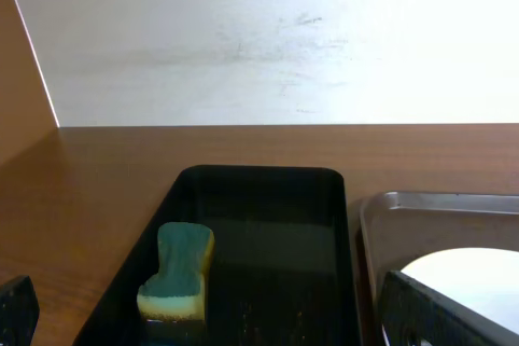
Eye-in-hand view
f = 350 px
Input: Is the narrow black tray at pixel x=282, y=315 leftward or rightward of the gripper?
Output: Right
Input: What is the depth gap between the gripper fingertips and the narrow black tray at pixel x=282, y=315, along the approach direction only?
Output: 132 mm
